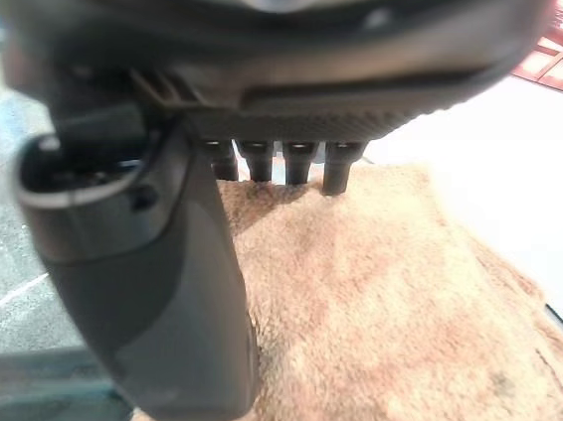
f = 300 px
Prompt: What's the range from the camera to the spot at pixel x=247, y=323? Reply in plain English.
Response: Somewhere near 9.3 cm.

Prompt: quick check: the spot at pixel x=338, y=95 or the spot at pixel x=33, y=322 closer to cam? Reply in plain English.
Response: The spot at pixel x=338, y=95 is in front.

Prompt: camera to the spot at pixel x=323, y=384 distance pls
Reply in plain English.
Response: It's roughly 10.8 cm from the lens.

